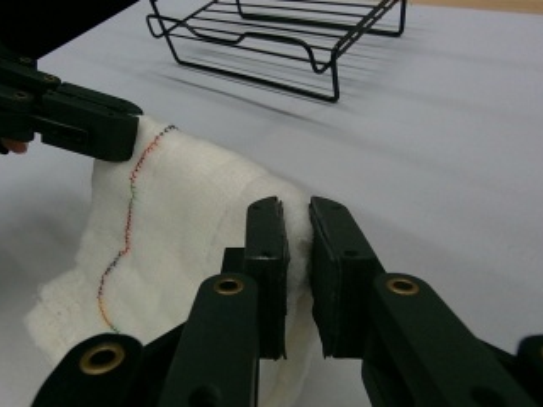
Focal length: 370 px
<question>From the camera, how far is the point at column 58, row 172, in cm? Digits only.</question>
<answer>30.2</answer>
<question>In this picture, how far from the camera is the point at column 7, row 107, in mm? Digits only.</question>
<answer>148</answer>
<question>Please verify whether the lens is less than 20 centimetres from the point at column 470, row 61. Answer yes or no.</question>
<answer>No</answer>
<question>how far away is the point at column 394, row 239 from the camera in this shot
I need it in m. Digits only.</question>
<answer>0.195</answer>
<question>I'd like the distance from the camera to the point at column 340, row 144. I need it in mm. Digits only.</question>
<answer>253</answer>
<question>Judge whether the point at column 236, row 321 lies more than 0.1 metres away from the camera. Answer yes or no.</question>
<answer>No</answer>
